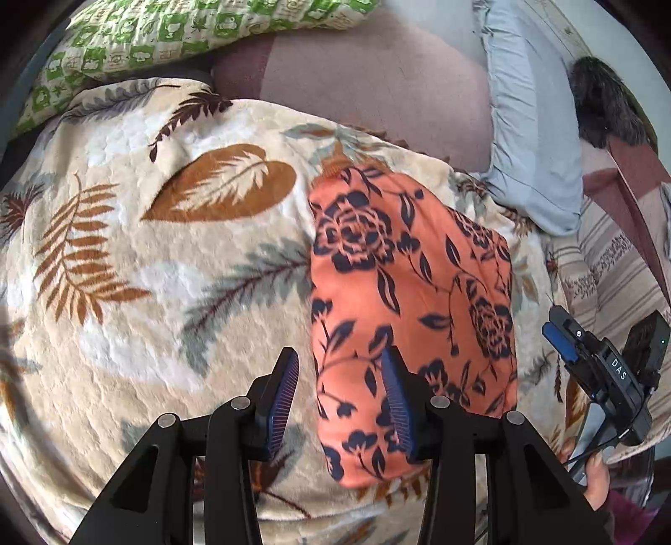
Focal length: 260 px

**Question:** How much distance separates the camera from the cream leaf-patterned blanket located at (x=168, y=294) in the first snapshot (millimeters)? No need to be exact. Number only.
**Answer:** 186

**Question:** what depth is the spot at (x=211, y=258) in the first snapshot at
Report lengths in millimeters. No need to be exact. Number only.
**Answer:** 211

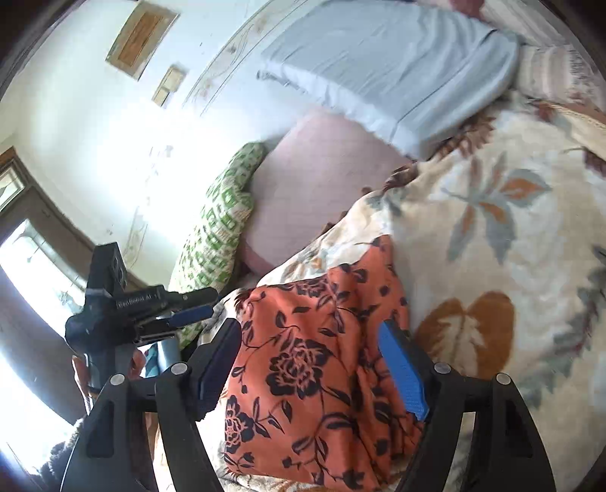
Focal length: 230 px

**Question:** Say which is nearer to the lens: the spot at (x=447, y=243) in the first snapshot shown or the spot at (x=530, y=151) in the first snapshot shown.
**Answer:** spot at (x=447, y=243) in the first snapshot shown

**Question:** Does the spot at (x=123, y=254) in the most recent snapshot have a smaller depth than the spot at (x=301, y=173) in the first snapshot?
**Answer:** No.

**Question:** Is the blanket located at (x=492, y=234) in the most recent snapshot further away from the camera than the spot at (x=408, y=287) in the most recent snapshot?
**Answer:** No.

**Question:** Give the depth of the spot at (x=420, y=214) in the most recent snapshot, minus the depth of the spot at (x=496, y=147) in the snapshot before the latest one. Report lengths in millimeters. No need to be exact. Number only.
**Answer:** -115

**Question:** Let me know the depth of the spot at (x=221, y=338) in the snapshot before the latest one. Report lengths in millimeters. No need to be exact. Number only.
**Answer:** 192

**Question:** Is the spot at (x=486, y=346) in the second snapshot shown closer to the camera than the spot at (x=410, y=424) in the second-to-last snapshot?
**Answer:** No.

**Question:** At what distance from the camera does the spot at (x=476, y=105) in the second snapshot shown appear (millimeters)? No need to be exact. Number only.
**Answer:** 213

